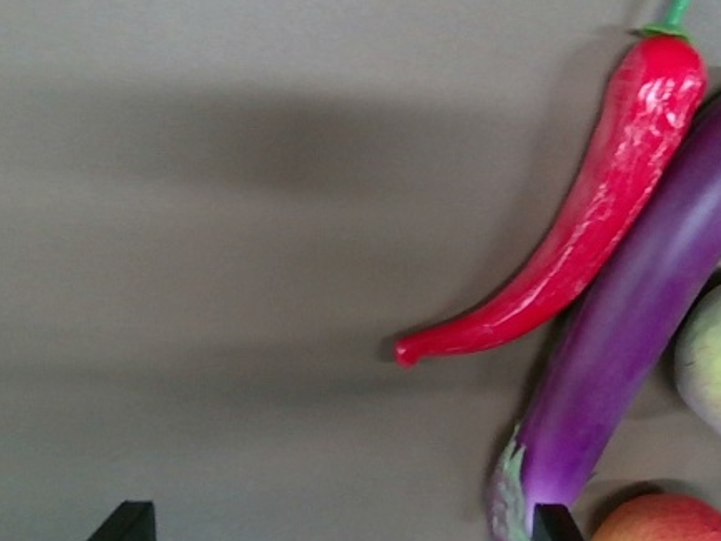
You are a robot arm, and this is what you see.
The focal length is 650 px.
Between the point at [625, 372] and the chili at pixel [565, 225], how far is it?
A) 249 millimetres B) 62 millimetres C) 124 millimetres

B

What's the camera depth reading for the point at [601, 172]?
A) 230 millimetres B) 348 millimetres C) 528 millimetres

A

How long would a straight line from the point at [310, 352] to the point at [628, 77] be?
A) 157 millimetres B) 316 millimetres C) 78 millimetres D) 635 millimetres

A

